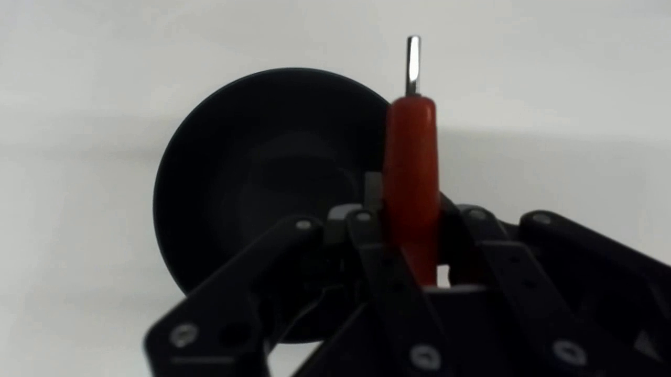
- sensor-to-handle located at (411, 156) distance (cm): 13.7
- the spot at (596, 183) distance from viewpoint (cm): 34.7
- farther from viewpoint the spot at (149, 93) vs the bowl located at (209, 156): spot at (149, 93)
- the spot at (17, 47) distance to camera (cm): 37.7
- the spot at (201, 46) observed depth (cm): 37.6
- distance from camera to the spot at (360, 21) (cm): 38.2
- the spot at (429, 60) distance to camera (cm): 37.4
